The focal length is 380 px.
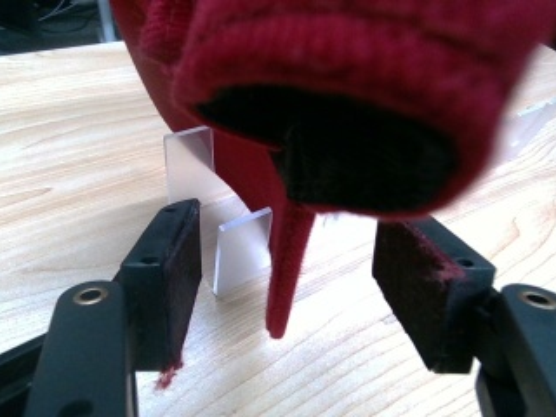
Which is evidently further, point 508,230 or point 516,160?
point 516,160

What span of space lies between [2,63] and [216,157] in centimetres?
24.8

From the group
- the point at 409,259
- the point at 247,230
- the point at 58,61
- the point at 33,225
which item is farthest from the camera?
the point at 58,61

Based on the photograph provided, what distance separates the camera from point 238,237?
0.574 feet

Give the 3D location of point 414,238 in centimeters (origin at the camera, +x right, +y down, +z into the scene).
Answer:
(3.1, 0.7, 8.8)

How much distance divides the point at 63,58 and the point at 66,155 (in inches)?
5.21

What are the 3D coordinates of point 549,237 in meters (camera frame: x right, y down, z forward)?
(0.202, 0.021, 0.291)

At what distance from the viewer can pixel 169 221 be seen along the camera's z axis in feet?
0.299

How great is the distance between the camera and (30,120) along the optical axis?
10.79 inches

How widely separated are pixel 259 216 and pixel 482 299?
108 mm

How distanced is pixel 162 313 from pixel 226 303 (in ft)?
0.462

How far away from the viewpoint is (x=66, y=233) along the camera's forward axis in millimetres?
219

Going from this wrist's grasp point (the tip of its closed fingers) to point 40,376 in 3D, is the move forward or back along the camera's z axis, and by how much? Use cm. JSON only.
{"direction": "back", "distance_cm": 6.3}

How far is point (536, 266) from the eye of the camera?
27.0 cm

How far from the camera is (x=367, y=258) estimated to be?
0.249m

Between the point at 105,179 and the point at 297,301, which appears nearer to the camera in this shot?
the point at 297,301

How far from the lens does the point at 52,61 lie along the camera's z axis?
32.6 centimetres

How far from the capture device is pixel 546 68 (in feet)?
1.579

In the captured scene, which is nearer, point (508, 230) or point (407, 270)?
point (407, 270)

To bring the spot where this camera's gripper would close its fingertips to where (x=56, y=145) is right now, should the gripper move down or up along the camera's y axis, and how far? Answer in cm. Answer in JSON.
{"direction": "up", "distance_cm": 5.3}

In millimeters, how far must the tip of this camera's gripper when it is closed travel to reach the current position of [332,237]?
146

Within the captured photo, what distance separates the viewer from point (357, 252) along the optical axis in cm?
25.0

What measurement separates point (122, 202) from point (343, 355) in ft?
0.543

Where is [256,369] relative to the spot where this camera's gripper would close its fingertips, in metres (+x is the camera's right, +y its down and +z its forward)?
(-0.013, 0.077, 0.079)

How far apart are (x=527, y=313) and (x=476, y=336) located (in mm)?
13

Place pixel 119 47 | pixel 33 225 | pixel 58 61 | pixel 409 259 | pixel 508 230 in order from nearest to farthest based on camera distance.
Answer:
pixel 409 259 → pixel 33 225 → pixel 508 230 → pixel 58 61 → pixel 119 47

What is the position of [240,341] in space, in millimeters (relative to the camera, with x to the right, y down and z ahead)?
(-20, 71, 199)
